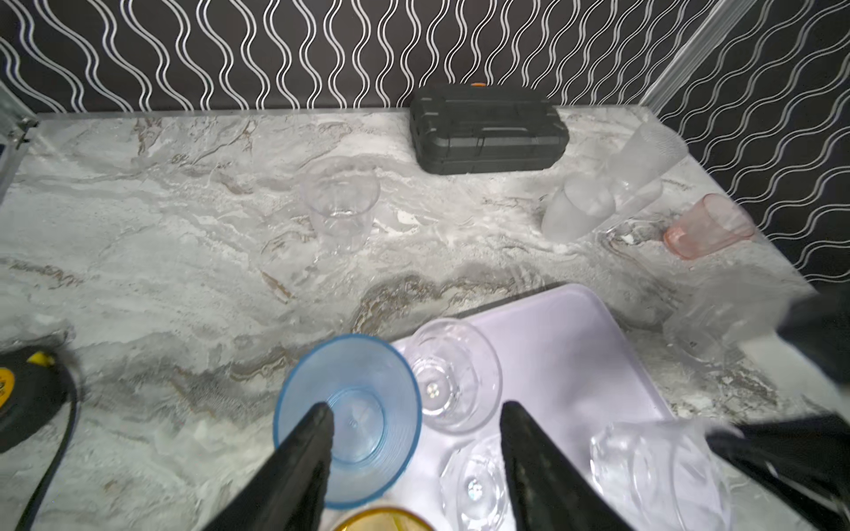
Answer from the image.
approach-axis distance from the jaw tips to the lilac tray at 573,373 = 187 millimeters
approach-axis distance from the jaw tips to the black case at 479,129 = 408 millimeters
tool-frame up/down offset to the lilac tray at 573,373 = down: 189 millimeters
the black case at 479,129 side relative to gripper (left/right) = right
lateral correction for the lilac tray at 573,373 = right
